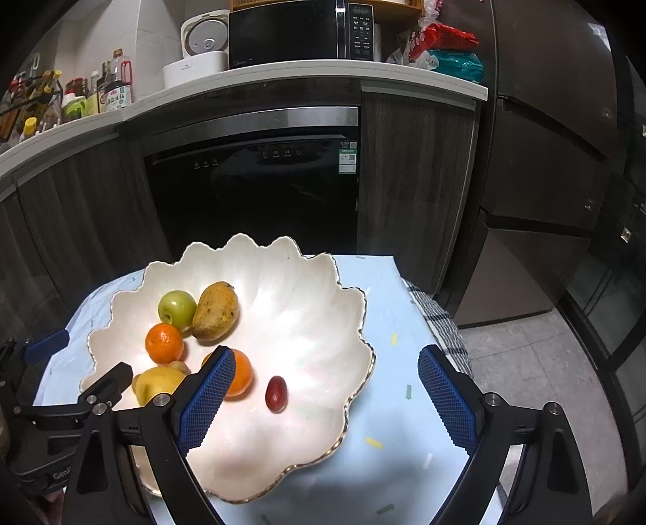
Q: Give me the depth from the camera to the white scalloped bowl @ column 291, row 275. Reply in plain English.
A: Depth: 28.6cm.
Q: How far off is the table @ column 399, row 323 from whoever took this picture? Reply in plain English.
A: The camera is 26.8cm from the table @ column 399, row 323.
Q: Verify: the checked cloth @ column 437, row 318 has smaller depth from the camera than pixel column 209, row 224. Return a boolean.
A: True
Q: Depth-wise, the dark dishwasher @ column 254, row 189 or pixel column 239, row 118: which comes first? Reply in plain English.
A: It looks like pixel column 239, row 118 is nearer.
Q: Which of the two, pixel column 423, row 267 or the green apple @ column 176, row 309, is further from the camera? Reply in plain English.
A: Pixel column 423, row 267 is further.
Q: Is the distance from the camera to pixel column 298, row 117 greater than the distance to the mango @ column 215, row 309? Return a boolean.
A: True
